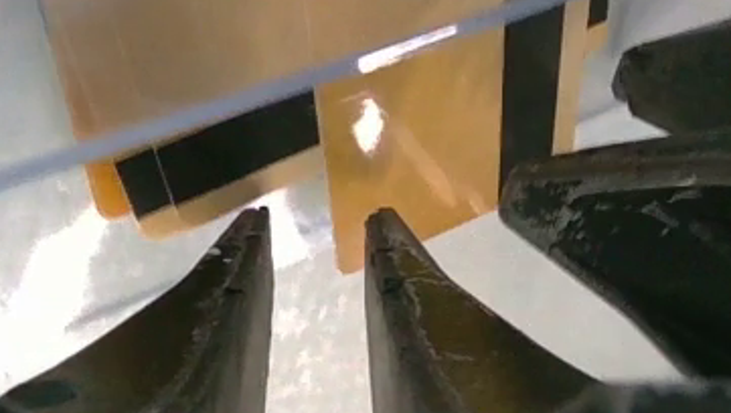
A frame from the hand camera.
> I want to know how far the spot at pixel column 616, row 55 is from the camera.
Maybe 183 mm.
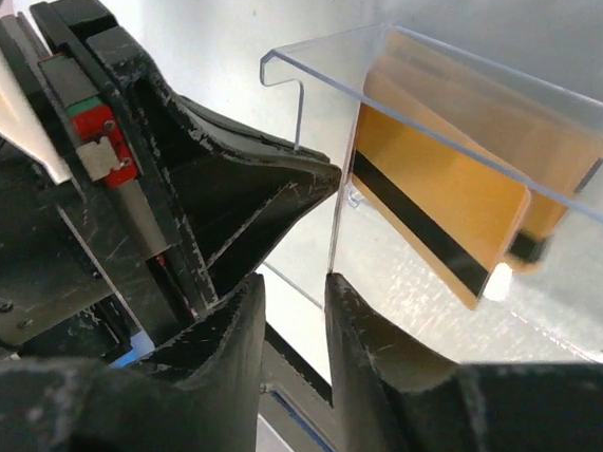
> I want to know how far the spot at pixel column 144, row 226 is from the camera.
Maybe 118 mm.
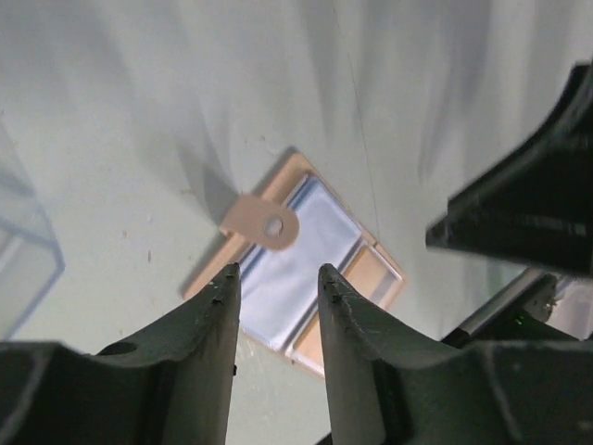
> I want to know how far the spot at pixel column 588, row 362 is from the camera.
Maybe 34 mm.
